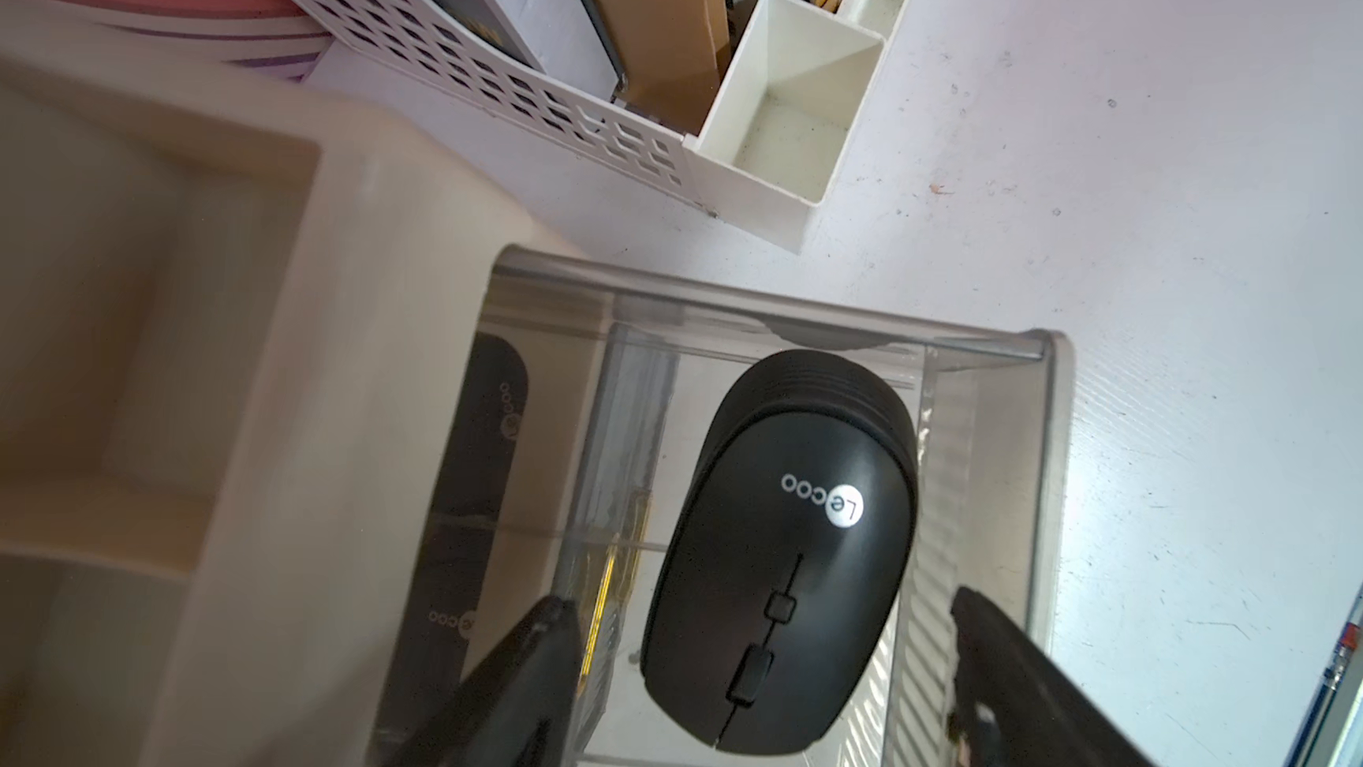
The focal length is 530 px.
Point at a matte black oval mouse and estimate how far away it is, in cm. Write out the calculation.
Position in the image: (786, 558)
Edges: (679, 519), (896, 592)
Size in the image = √((896 − 679)² + (592 − 519)²) = 229 px
True size ≈ 4.9 cm
Depth = focal length × true size / size in the image = 530 × 4.9 / 229 = 11.3 cm
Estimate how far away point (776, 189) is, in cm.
24.1
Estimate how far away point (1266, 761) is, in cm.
29.8
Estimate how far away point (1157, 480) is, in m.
0.313
